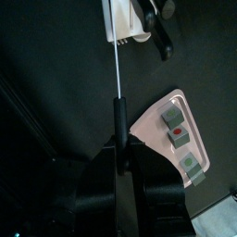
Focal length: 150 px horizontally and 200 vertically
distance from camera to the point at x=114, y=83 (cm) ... 31.6
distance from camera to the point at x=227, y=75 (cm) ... 31.7
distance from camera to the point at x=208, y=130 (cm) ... 35.7
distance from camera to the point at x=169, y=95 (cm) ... 31.9
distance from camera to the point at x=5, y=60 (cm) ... 29.4
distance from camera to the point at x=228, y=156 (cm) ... 38.2
